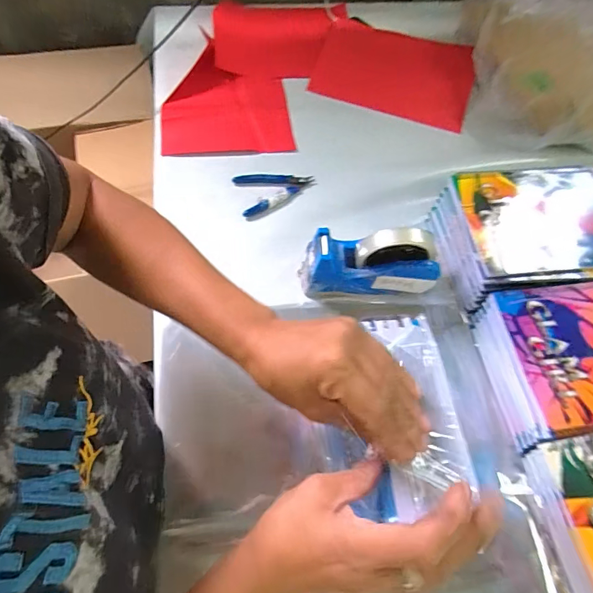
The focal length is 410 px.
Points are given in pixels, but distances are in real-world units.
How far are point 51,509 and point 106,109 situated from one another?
30.63 inches

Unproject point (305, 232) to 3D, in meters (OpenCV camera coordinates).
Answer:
(0.010, -0.094, 0.585)

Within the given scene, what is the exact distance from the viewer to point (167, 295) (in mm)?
305

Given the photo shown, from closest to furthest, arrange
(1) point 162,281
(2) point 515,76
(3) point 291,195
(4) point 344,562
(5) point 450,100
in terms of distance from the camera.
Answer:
(4) point 344,562 < (1) point 162,281 < (3) point 291,195 < (2) point 515,76 < (5) point 450,100

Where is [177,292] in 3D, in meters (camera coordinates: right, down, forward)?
(-0.091, -0.004, 0.304)

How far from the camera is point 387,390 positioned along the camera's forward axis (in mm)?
265

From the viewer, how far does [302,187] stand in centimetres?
60.9

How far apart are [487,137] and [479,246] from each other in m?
0.276

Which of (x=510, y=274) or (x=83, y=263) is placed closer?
(x=83, y=263)

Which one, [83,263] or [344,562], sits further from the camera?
[83,263]

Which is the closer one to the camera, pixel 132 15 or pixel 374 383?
pixel 374 383

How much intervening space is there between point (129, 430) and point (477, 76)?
789mm

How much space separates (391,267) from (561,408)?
217mm

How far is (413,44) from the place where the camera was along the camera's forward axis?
759 mm

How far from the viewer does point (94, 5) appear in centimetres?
81.9

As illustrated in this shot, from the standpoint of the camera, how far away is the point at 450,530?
8.51 inches

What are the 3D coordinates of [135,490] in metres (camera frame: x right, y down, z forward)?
(-0.114, 0.134, 0.286)

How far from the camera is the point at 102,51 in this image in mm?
776

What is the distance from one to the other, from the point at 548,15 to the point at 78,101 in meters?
0.848

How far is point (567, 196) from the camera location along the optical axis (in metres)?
0.548

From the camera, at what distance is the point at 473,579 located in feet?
1.411

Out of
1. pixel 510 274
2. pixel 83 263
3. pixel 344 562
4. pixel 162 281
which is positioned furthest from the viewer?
pixel 510 274

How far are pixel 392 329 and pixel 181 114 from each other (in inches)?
20.49
